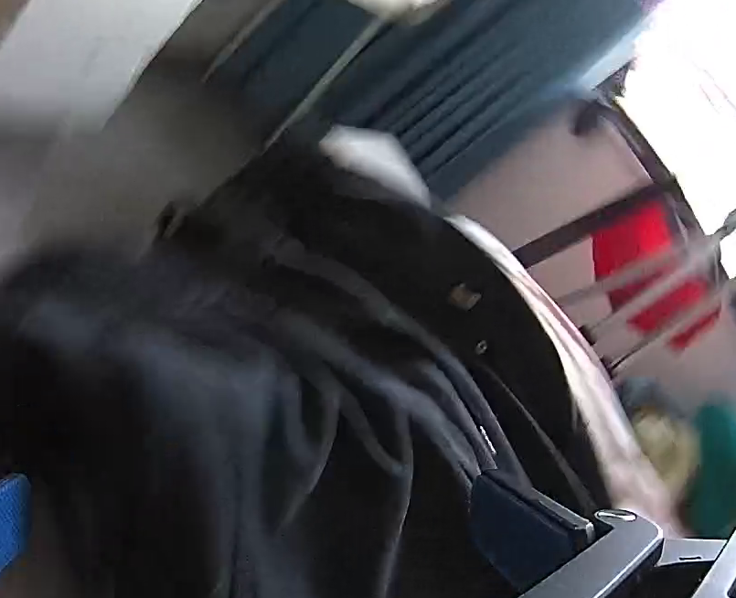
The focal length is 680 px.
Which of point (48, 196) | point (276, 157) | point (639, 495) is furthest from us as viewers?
point (48, 196)

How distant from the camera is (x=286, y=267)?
1.182 ft

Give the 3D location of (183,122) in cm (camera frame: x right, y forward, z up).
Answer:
(-50.6, 183.7, 50.0)

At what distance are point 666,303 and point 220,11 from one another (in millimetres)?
1507

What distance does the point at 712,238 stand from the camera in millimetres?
1332

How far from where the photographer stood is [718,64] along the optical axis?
6.186ft

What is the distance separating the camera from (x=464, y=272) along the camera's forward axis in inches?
20.37

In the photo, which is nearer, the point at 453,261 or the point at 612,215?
the point at 453,261

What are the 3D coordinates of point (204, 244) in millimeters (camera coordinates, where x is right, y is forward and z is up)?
(-82, 339, 28)

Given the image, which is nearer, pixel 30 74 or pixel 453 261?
pixel 453 261

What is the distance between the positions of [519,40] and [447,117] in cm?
32.1

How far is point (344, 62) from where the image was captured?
1939mm

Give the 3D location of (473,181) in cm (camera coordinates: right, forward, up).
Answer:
(32.3, 205.3, 35.2)

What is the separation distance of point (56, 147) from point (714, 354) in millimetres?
1875

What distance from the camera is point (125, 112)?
5.387ft

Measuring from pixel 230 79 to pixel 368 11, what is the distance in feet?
1.713

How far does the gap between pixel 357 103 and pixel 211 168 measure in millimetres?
545

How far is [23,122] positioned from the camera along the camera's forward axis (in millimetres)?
1303

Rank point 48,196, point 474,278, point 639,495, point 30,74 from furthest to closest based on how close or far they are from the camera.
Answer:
point 48,196 → point 30,74 → point 639,495 → point 474,278

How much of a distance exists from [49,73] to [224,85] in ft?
3.737

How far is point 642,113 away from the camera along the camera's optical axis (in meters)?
2.003

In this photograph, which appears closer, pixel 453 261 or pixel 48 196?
pixel 453 261

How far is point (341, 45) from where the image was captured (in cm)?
200.3
